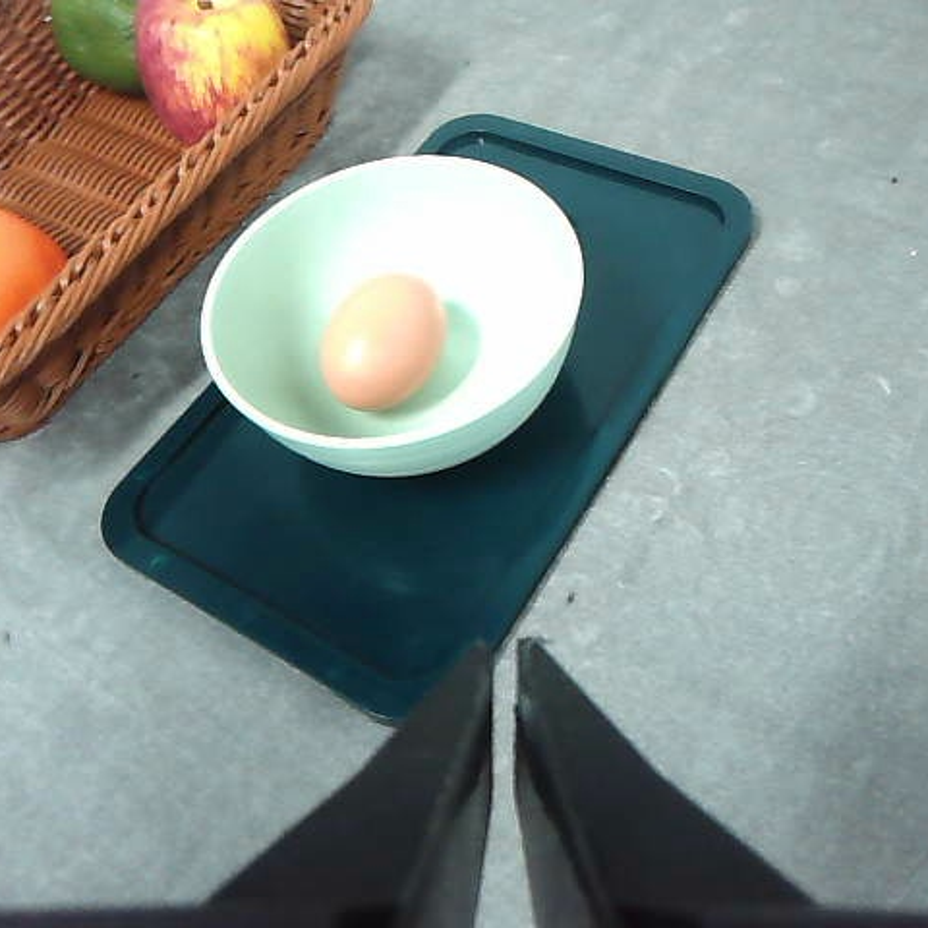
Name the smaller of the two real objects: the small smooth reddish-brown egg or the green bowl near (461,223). The small smooth reddish-brown egg.
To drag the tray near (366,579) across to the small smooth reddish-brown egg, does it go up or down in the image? Up.
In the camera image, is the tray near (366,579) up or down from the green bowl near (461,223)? Down.
